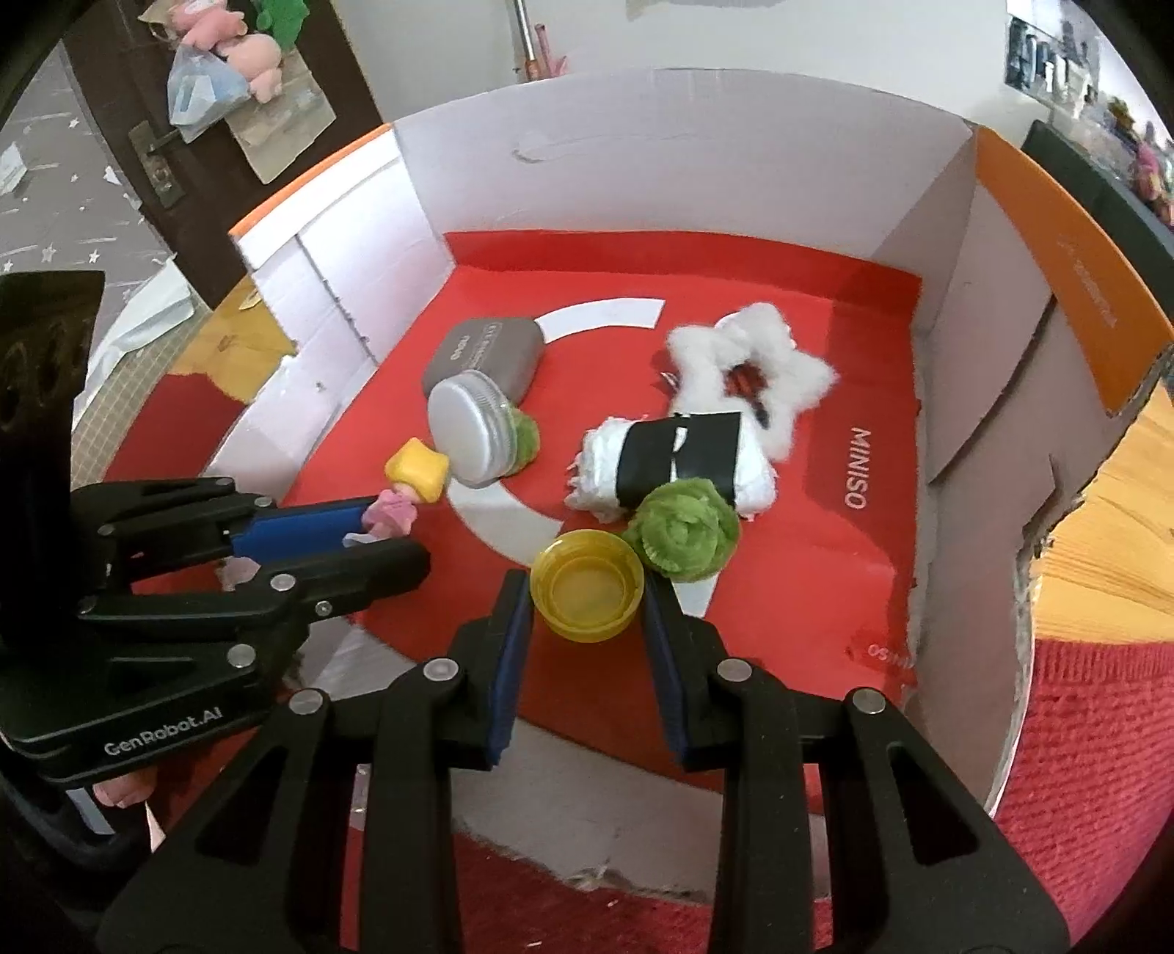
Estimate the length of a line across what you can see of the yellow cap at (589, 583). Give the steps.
True size ≈ 3.0 cm
Edges: (548, 623), (630, 546)
Size in pixels = √((630 - 548)² + (623 - 546)²) = 112 px
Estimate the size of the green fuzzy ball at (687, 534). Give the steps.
True size ≈ 2.7 cm
Edges: (651, 492), (719, 570)
Size in pixels = √((719 - 651)² + (570 - 492)²) = 103 px
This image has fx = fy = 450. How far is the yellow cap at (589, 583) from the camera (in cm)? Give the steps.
Depth = focal length · true size / size in pixels = 450 · 3.0 / 112 = 12.1 cm
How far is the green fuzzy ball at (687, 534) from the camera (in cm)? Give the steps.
Depth = focal length · true size / size in pixels = 450 · 2.7 / 103 = 11.8 cm
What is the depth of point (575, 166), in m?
0.18
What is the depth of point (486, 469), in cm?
15.1
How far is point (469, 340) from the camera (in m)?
0.19
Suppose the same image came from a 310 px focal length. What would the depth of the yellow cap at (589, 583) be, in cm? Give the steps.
Depth = focal length · true size / size in pixels = 310 · 3.0 / 112 = 8.3 cm
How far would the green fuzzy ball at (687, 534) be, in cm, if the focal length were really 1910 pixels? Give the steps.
Depth = focal length · true size / size in pixels = 1910 · 2.7 / 103 = 50.1 cm
